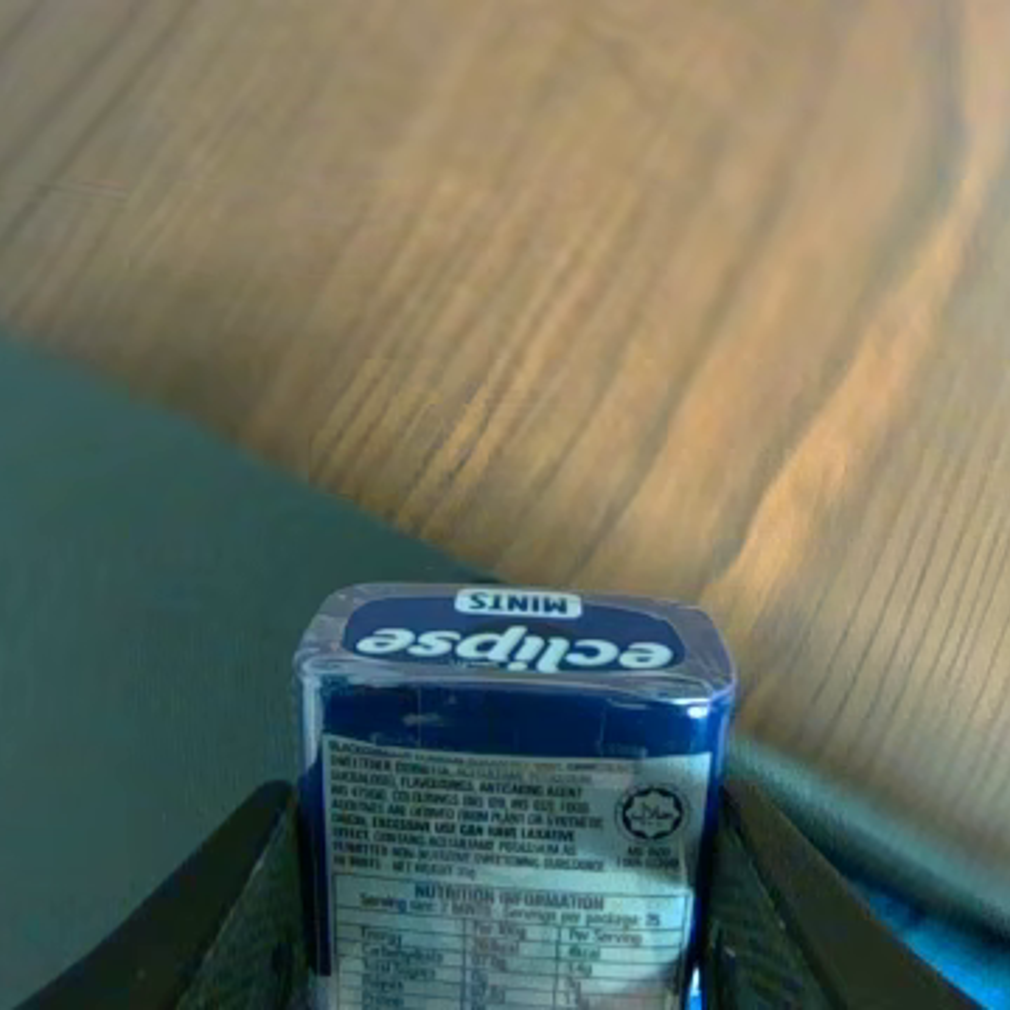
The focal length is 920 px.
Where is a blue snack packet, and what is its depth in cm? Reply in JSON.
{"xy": [517, 711], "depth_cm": 7.8}
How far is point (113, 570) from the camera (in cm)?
19.5
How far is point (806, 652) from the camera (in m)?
0.198
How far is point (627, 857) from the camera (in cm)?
8.2
